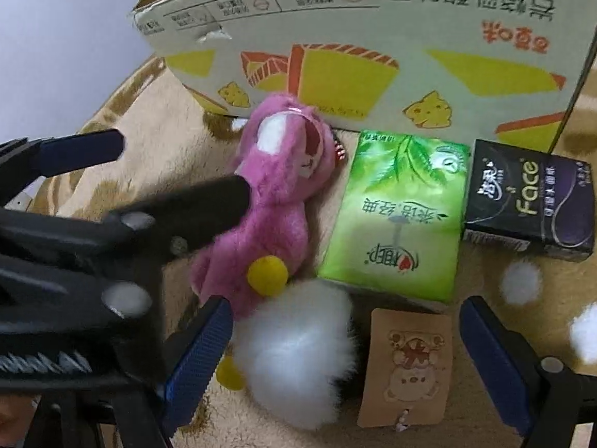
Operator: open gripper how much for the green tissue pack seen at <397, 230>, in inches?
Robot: 2 inches
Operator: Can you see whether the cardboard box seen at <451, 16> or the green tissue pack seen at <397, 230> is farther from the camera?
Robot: The green tissue pack
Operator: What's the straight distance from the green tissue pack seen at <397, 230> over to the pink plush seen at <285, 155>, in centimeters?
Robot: 5 centimeters
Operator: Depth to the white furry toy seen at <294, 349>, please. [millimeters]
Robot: 106 millimeters
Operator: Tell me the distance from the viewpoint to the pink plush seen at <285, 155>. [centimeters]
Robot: 12 centimeters
